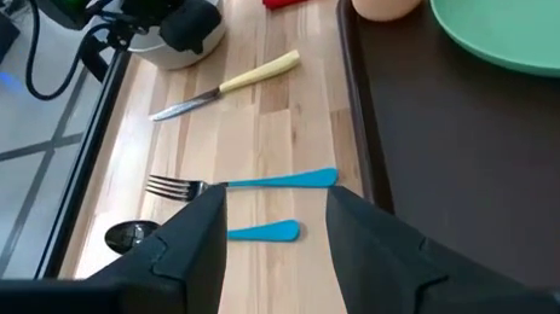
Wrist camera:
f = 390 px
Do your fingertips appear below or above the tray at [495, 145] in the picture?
Below.
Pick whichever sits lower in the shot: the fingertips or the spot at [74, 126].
The fingertips.
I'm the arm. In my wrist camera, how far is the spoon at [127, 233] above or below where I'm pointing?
Down by 6.7 inches.
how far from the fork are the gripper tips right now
Roughly 13.0 inches.
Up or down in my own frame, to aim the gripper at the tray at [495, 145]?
Down.
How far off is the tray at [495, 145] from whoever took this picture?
Roughly 12.7 inches.
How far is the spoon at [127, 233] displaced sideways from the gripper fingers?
Left by 5.2 inches.
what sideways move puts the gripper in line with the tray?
Right by 7.7 inches.
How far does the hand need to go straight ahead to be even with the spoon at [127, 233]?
Roughly 9.6 inches.
